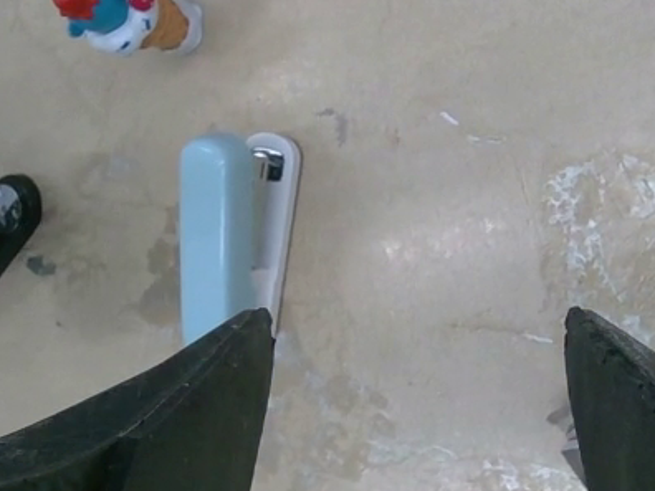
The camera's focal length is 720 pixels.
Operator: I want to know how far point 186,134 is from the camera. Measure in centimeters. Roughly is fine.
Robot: about 38 cm
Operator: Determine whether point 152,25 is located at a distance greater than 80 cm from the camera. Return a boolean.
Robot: false
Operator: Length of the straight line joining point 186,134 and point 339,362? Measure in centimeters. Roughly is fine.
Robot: about 14 cm
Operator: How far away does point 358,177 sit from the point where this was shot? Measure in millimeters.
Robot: about 328 mm
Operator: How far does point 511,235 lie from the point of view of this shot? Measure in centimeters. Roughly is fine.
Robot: about 29 cm
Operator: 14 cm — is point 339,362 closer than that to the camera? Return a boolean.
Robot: false
